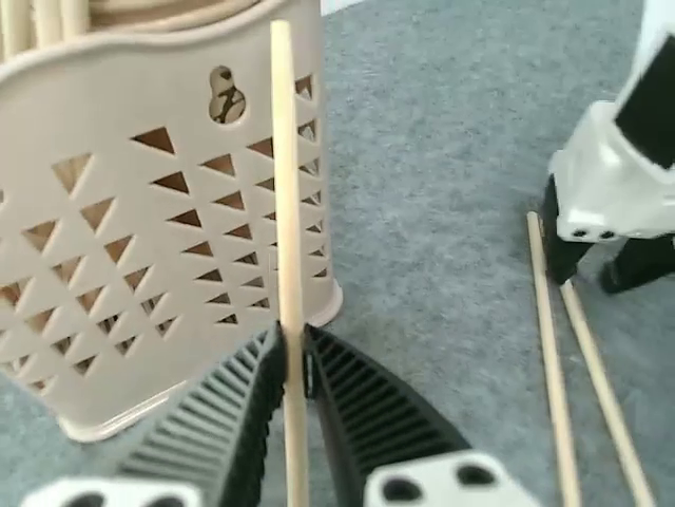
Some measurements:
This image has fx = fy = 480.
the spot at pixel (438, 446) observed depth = 0.084 metres.
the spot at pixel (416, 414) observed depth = 0.092 metres.
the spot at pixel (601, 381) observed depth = 0.218 metres.
